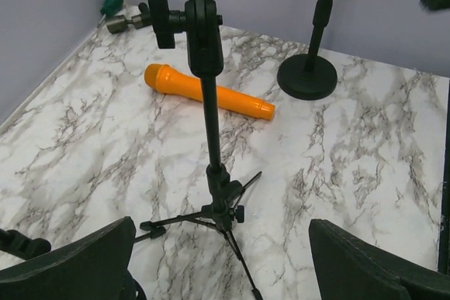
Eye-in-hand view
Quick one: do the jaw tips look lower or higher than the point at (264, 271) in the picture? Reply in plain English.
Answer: The jaw tips are higher in the picture.
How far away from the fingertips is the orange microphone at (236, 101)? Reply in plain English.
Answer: The gap from the gripper tips to the orange microphone at (236, 101) is around 391 millimetres.
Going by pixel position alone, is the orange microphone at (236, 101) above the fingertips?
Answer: Yes.
